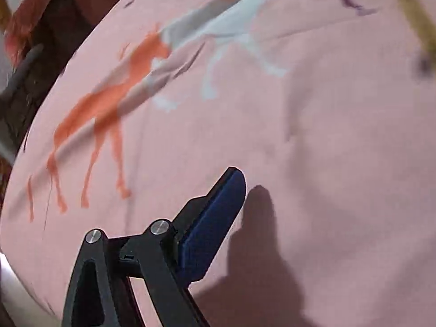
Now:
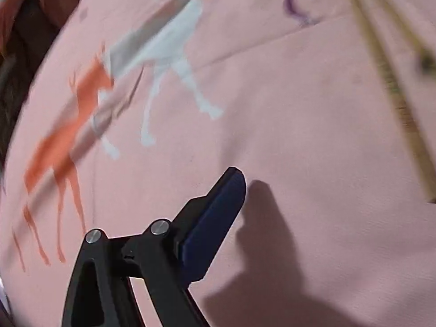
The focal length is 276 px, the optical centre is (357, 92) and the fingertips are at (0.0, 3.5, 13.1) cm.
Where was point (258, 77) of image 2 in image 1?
[321, 49]
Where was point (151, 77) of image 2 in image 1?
[213, 47]
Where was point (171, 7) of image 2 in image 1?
out of view
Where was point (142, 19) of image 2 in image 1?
[203, 3]
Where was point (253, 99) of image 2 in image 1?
[316, 64]
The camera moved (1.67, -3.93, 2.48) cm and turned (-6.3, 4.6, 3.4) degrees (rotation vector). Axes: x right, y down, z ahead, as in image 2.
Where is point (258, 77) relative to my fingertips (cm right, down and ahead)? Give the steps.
Match in image 1: (321, 49)
Lens distortion: small
Corrected for the turn = (321, 49) rotated by (6.3, -4.6, -3.4) degrees = (294, 19)
Disparity in y = 19 − 77 = -58 px
Pixels from centre = 19 − 92 = -73 px
Depth = (focal length × move down − pixels from centre × move ahead) ÷ disparity = (276 × (-3.93) − (-73) × 2.48) ÷ (-58) = (-1084.68 − (-181.04)) ÷ (-58) = -903.64 ÷ (-58) = 15.6 cm
Right of the camera ≈ -5.9 cm
Down from the camera ≈ -0.8 cm
Offset = (right, down, depth) − fingertips = (-5.9, -0.8, 15.6) − (0.0, 3.5, 13.1) = (-5.9, -4.3, 2.5) cm
Would closing now pinch that exact spot? no
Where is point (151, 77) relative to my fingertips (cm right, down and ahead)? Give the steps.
Match in image 1: (213, 47)
Lens distortion: significant, but it mostly cancels in the depth
Corrected for the turn = (213, 47) rotated by (6.3, -4.6, -3.4) degrees = (176, 22)
Disparity in y = 22 − 77 = -55 px
Pixels from centre = 22 − 92 = -70 px
Depth = (focal length × move down − pixels from centre × move ahead) ÷ disparity = (276 × (-3.93) − (-70) × 2.48) ÷ (-55) = (-1084.68 − (-173.6)) ÷ (-55) = -911.08 ÷ (-55) = 16.6 cm
Right of the camera ≈ -15.6 cm
Down from the camera ≈ -1.2 cm
Offset = (right, down, depth) − fingertips = (-15.6, -1.2, 16.6) − (0.0, 3.5, 13.1) = (-15.6, -4.7, 3.5) cm
Would closing now pinch that exact spot? no
